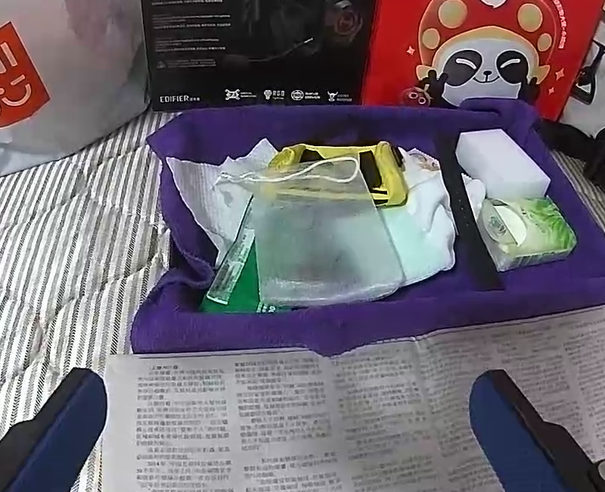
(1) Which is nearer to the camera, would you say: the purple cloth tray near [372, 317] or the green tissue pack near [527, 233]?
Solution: The purple cloth tray.
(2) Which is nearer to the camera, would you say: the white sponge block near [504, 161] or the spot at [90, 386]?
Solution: The spot at [90, 386].
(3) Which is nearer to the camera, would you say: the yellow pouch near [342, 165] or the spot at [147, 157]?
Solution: The yellow pouch near [342, 165].
